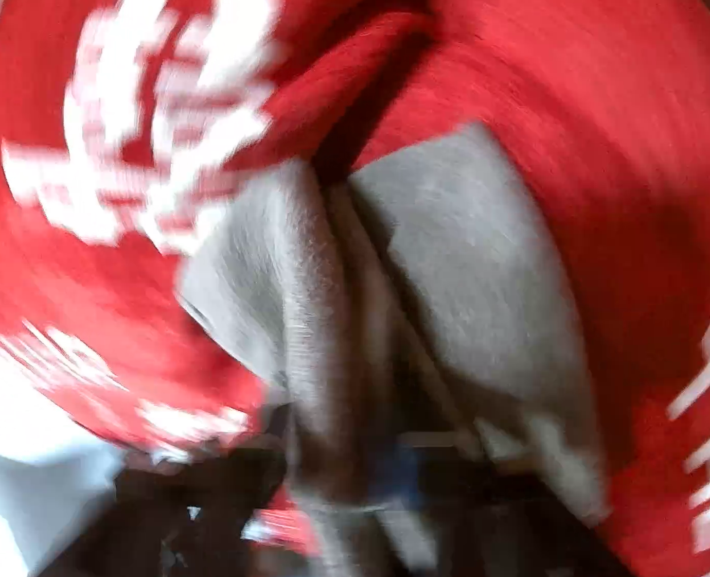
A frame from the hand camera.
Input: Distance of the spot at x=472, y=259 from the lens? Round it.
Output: 11 centimeters
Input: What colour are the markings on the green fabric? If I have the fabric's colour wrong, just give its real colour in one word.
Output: Red
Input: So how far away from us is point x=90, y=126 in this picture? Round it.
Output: 11 centimeters
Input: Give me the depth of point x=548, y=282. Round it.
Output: 10 centimeters
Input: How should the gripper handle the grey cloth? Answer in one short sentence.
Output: Pinch a fold of the cloth firmly and lift it slowly so it doesn't drag the fabric around it.
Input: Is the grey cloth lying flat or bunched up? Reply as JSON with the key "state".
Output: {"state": "bunched up"}
